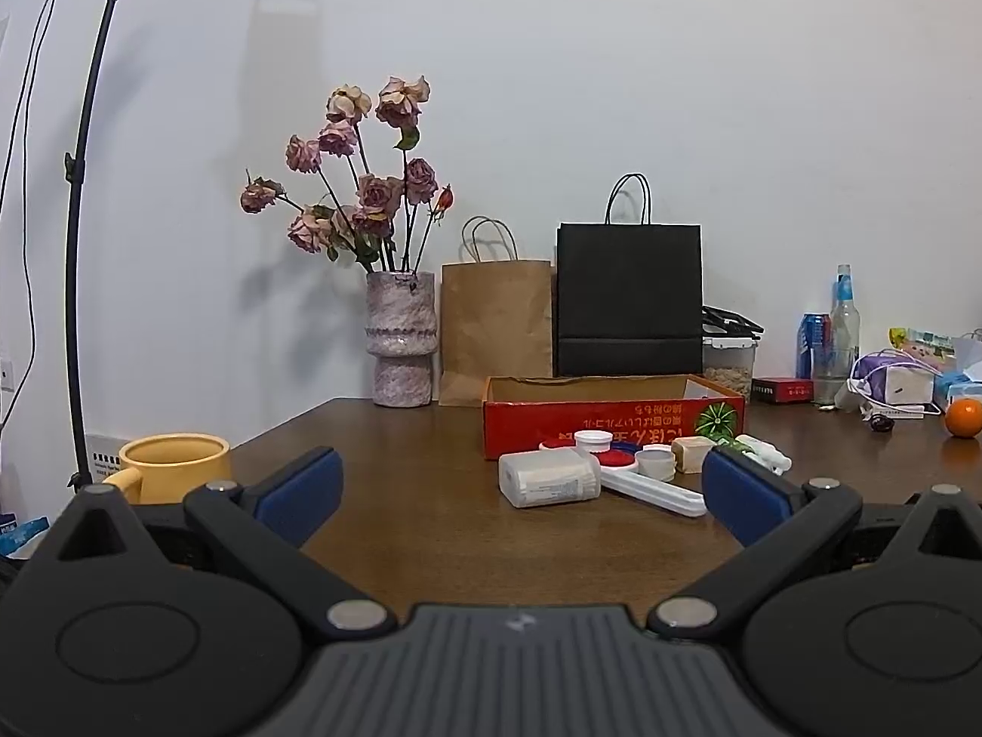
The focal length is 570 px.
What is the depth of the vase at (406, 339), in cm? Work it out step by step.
Actual span ≈ 12.4 cm
Opposite edges: (367, 339), (437, 339)
Span in pixels = 437 − 367 = 70 px
Depth = focal length × actual span / span in pixels = 570 × 12.4 / 70 = 101.0 cm
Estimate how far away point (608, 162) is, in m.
1.054
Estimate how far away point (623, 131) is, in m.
1.052
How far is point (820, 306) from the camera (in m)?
1.046
